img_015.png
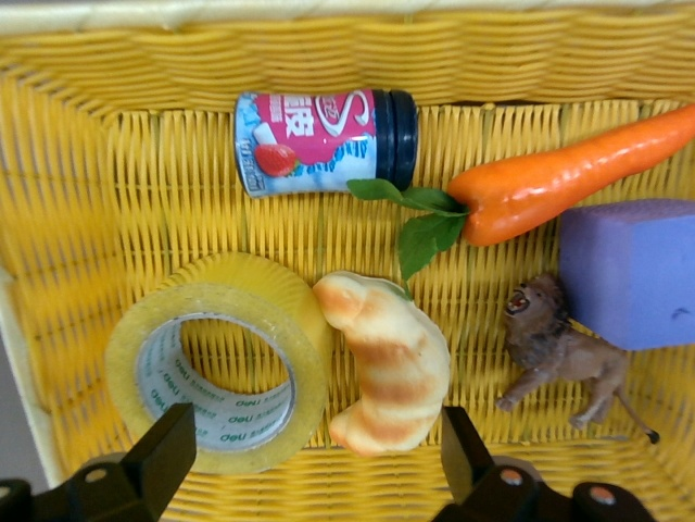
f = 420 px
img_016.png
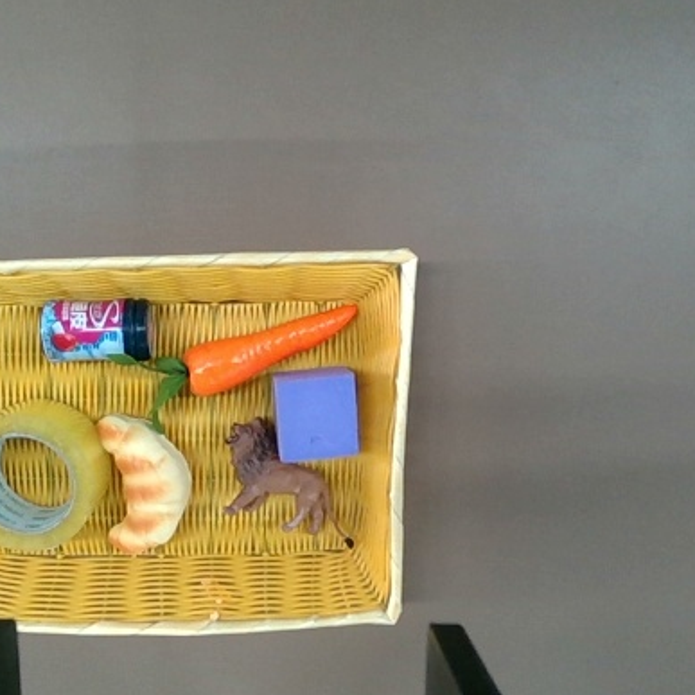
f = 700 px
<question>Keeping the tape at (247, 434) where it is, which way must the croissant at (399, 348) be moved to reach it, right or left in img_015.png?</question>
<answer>left</answer>
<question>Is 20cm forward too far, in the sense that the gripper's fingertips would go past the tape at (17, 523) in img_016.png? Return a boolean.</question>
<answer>False</answer>
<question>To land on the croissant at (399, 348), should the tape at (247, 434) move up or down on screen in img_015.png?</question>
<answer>up</answer>
